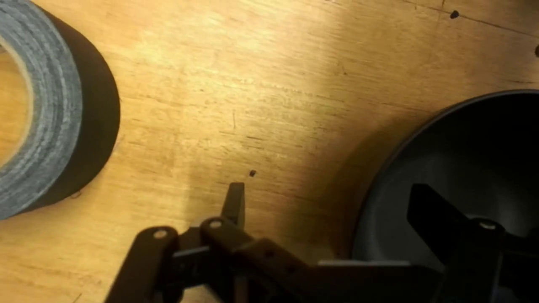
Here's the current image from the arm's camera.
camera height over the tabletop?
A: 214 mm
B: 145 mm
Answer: A: 214 mm
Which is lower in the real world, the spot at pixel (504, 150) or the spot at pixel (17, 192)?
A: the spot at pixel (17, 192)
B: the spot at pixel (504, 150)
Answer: B: the spot at pixel (504, 150)
